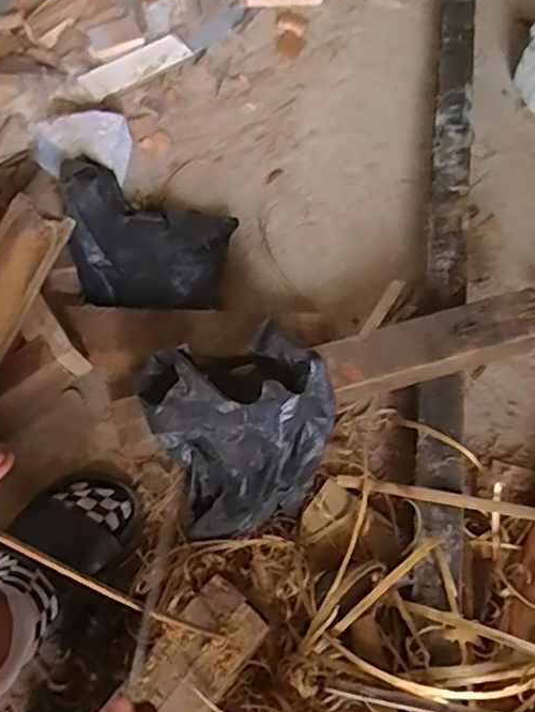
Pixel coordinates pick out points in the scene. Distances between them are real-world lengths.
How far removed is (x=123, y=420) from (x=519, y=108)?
30.94 inches

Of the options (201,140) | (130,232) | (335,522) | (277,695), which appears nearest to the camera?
(277,695)

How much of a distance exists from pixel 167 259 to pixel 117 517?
13.16 inches

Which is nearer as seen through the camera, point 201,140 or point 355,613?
point 355,613

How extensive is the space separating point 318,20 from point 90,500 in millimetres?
885

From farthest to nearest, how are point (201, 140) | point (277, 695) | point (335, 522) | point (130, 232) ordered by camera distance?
point (201, 140) → point (130, 232) → point (335, 522) → point (277, 695)

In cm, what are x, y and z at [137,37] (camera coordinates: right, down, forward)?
(-20.8, -51.2, 105.6)

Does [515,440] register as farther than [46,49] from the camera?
No

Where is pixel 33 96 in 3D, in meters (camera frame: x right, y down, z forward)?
(-0.357, -0.396, 1.005)

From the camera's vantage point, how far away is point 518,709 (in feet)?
1.840

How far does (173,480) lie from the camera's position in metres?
0.741

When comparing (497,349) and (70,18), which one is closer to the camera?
(497,349)

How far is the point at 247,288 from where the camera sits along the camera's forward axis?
2.752 ft

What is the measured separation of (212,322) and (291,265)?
154 mm

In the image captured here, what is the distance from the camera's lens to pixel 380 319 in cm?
82.2

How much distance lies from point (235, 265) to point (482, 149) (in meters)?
0.432

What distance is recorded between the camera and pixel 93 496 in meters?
0.708

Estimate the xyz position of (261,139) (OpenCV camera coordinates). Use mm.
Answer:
(-8, -332, 988)

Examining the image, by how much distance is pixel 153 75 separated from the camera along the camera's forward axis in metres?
1.025

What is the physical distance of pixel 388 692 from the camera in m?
0.566

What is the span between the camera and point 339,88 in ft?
3.393

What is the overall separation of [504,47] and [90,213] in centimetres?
75.5

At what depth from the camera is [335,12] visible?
3.649 ft
